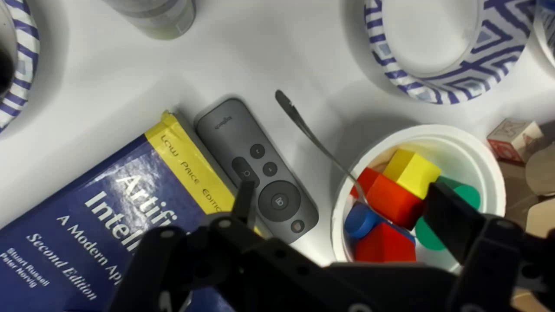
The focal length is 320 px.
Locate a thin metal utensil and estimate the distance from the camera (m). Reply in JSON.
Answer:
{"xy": [318, 144], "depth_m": 0.290}

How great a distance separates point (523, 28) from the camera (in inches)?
10.48

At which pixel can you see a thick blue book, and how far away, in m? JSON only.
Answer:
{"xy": [121, 217], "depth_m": 0.227}

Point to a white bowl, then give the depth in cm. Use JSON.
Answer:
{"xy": [494, 181], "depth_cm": 26.1}

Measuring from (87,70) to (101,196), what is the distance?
99mm

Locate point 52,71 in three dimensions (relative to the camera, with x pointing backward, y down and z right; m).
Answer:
(-0.240, -0.065, -0.172)

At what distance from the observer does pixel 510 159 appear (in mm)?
313

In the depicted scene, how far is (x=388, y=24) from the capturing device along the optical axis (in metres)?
0.278

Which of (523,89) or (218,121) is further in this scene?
(523,89)

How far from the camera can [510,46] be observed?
270mm

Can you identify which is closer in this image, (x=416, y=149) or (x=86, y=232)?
(x=86, y=232)

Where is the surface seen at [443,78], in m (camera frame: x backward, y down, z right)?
(-0.286, -0.071, 0.147)

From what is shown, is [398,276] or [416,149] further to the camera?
[416,149]

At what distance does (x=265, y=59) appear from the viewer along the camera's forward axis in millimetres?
267

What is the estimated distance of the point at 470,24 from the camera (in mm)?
292

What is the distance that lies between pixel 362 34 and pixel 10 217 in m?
0.326

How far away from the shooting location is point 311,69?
0.903 ft

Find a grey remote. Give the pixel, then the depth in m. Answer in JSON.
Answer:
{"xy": [225, 130], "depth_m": 0.267}

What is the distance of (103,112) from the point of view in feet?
0.828

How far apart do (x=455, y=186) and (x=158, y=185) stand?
0.237m

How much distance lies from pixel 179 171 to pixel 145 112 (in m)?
0.066
